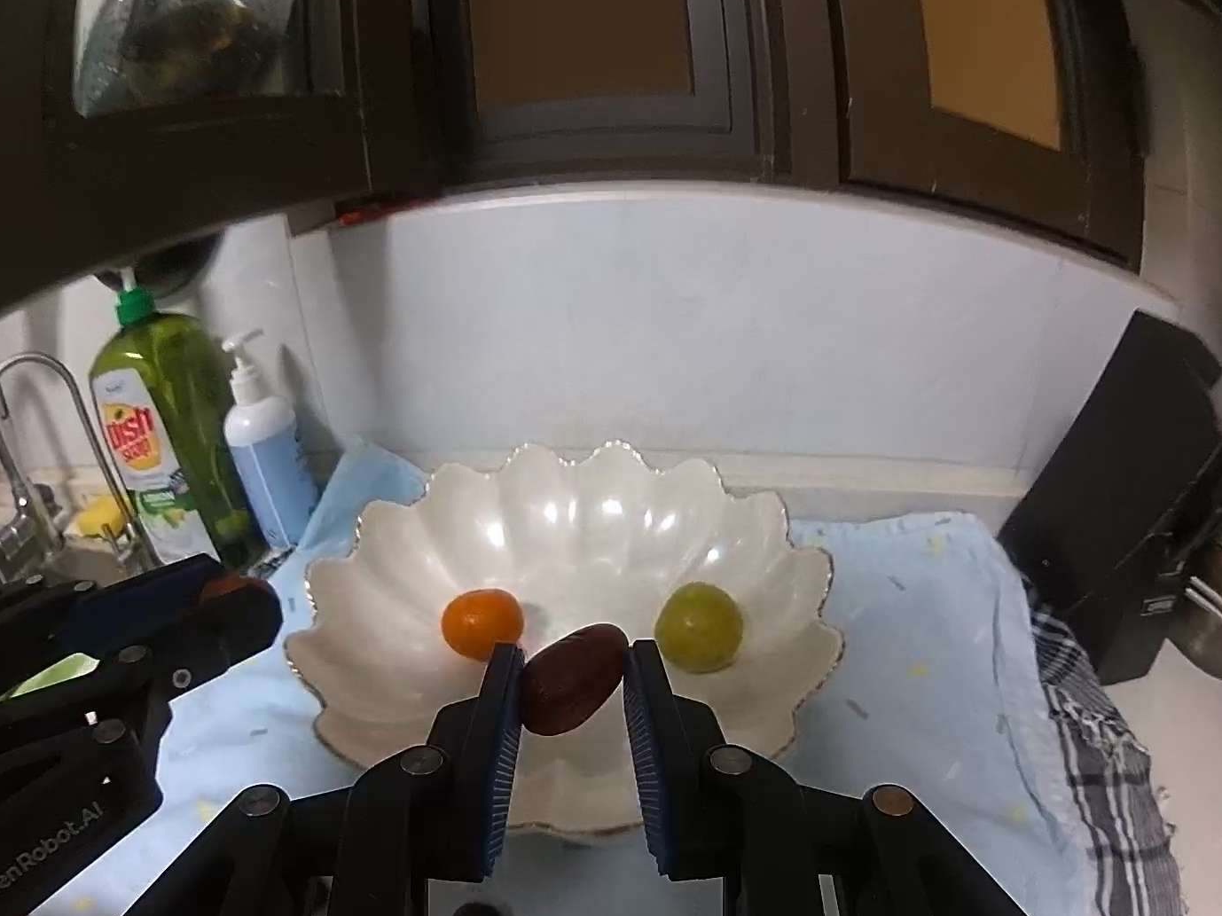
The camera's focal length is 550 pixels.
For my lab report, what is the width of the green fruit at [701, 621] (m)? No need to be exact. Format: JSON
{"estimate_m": 0.05}
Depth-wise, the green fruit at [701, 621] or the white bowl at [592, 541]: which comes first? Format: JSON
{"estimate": "green fruit"}
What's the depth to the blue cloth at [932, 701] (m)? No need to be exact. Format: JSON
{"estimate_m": 0.25}
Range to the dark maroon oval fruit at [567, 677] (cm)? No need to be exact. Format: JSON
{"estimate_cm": 12}
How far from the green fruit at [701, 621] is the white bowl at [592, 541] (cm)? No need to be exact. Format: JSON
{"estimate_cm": 13}
